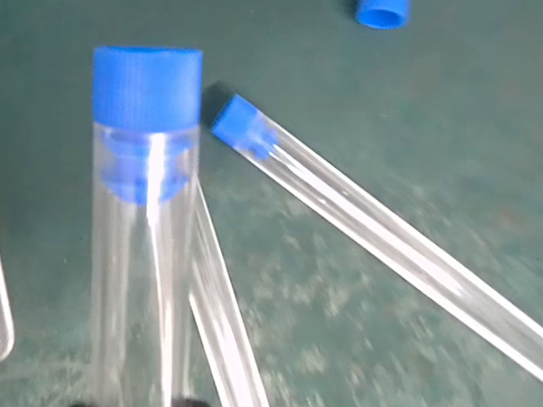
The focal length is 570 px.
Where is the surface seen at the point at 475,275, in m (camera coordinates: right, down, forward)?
(0.069, 0.022, 0.231)

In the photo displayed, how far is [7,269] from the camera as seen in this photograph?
0.179 m

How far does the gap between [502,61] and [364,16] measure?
5.6 centimetres

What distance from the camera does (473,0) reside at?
0.746 feet

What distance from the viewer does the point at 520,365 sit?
23.7 centimetres

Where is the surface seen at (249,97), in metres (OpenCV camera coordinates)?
(-0.009, -0.036, 0.202)

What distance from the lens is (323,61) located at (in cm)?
21.0

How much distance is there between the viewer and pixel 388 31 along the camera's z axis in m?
0.218

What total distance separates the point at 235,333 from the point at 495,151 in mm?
114

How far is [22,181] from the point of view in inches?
7.04

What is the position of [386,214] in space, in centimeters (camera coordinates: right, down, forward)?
(3.8, 0.2, 22.0)

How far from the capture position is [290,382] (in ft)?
0.693

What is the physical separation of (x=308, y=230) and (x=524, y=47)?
105 mm

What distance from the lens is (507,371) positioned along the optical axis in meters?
0.236

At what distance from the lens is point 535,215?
0.780ft

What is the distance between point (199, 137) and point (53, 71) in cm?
5.5

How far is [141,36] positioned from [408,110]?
0.328 ft

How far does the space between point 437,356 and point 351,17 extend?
0.384ft
